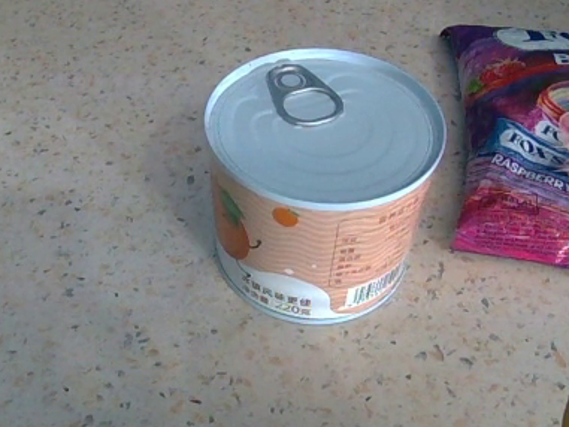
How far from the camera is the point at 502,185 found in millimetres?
226

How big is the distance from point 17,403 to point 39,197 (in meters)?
0.093

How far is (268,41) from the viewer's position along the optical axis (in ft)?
1.099

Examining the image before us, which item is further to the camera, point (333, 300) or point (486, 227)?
point (486, 227)

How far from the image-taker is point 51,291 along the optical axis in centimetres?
21.3

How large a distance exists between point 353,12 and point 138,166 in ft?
0.592

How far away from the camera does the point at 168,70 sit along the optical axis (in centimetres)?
31.1

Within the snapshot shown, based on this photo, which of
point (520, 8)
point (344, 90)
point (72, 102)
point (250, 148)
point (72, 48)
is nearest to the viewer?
point (250, 148)

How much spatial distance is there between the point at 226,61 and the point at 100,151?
9.4cm

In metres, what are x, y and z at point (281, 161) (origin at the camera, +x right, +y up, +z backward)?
(-0.001, 0.016, -0.176)

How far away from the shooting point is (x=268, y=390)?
0.191m

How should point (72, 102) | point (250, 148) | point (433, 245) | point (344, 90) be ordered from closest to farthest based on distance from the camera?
1. point (250, 148)
2. point (344, 90)
3. point (433, 245)
4. point (72, 102)

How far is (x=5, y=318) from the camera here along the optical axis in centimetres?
20.5

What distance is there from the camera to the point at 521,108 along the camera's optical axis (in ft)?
0.819

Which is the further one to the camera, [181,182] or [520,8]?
[520,8]

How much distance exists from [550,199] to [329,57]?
9.9 centimetres

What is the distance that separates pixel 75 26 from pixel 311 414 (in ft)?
0.891

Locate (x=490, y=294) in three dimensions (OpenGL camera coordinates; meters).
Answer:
(0.076, -0.030, -0.219)

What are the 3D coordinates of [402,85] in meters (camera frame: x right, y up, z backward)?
(0.041, 0.044, -0.202)

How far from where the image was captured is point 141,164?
0.855ft

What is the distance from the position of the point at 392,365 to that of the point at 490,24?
0.805ft

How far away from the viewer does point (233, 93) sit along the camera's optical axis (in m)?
0.198

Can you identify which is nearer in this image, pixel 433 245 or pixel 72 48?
pixel 433 245
